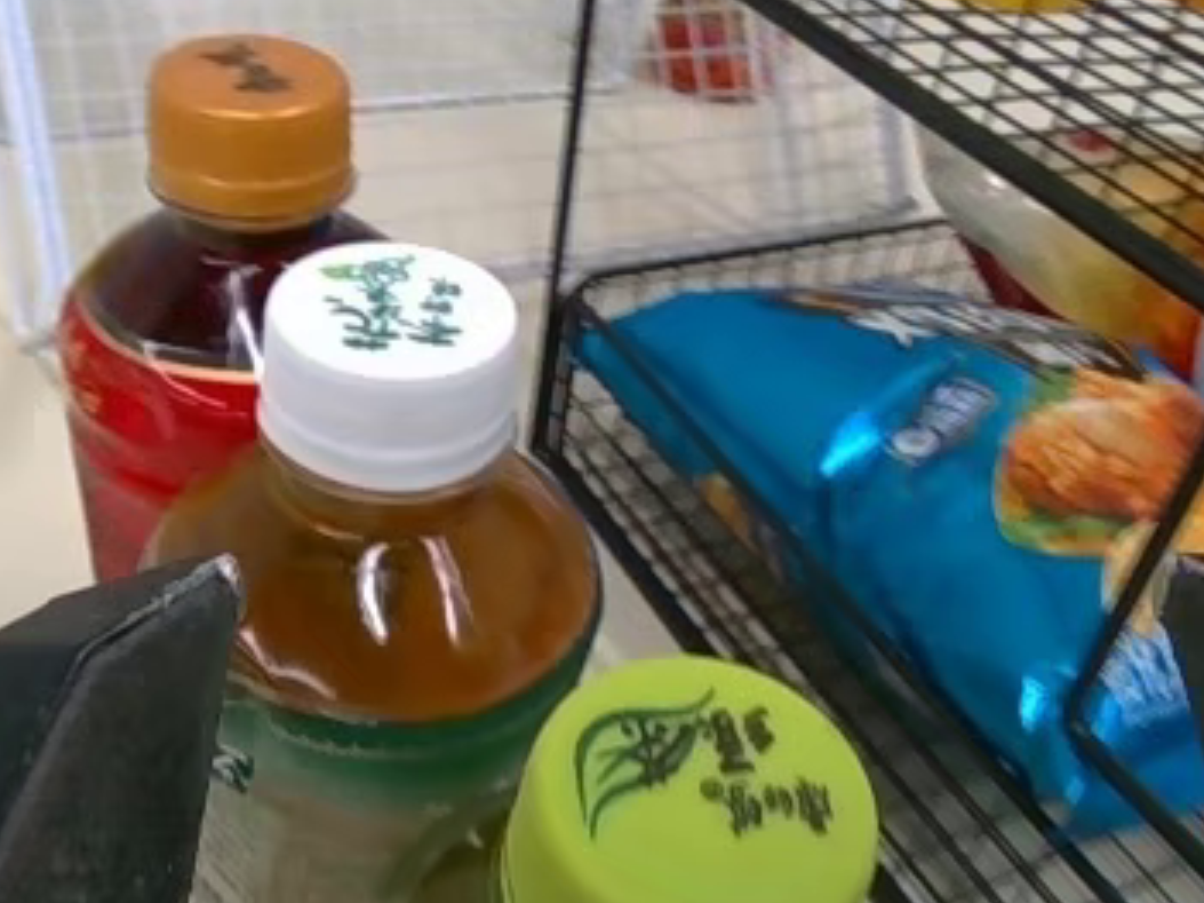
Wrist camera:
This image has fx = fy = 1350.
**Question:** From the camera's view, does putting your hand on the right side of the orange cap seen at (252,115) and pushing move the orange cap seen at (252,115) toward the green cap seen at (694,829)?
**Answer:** No

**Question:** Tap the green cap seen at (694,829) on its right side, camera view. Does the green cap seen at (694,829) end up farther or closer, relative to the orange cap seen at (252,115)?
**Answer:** Closer

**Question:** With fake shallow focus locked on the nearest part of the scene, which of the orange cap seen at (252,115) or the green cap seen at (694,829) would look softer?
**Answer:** The orange cap

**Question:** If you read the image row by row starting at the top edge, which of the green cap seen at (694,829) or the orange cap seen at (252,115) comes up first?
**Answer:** The orange cap

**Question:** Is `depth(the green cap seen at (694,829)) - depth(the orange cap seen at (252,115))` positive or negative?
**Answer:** Negative

